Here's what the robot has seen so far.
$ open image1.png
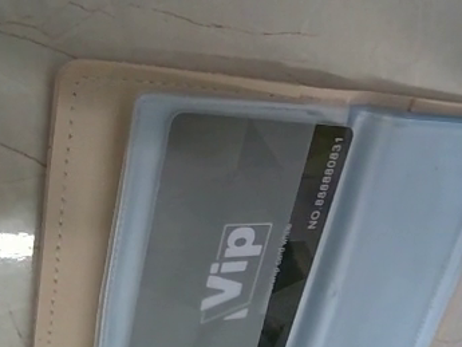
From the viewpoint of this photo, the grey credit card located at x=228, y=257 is 14 centimeters away.
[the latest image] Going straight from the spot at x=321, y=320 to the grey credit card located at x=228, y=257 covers 5 centimeters.
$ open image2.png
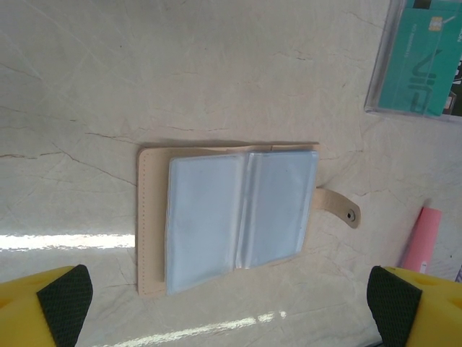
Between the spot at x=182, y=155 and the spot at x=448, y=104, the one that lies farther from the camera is the spot at x=448, y=104.
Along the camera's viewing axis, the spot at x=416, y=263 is 39 centimeters out.
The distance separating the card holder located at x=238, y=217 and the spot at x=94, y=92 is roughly 12 centimeters.
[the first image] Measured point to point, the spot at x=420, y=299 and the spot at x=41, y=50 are 15 centimeters apart.
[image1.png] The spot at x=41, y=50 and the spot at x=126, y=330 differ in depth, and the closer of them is the spot at x=41, y=50.
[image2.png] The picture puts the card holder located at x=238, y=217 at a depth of 21 centimeters.
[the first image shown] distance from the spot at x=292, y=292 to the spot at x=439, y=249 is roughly 6 centimeters
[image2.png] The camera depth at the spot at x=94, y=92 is 15 centimeters.
